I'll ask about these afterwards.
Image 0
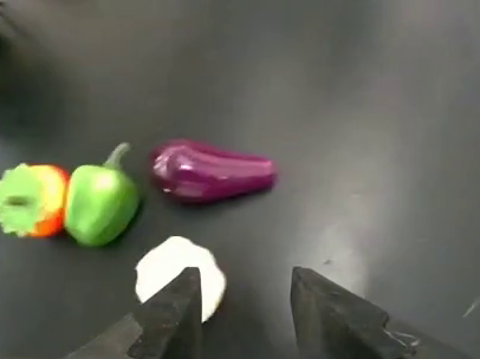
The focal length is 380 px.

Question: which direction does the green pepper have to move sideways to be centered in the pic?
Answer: right

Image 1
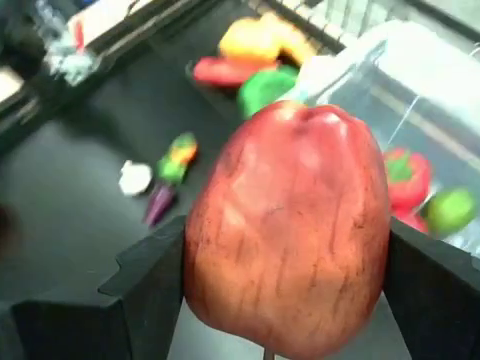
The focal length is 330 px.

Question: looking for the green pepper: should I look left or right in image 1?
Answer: right

